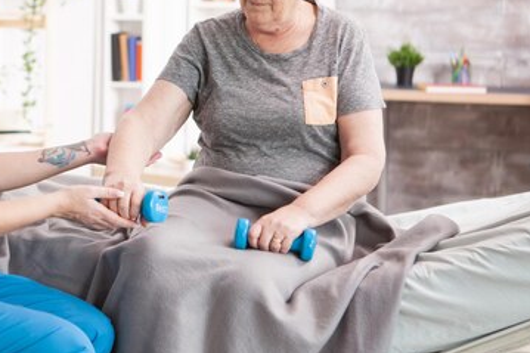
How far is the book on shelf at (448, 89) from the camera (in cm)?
518.4
